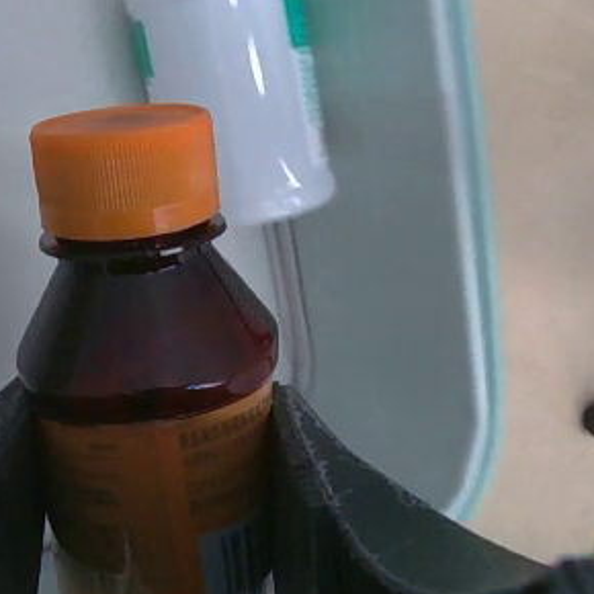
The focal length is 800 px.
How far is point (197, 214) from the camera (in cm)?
12.0
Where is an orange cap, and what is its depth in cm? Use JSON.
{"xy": [121, 175], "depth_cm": 11.3}
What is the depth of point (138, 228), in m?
0.115
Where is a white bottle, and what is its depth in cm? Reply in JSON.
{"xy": [214, 1], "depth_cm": 18.5}
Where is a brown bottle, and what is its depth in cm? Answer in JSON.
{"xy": [144, 361], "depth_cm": 11.5}
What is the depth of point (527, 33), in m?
0.311
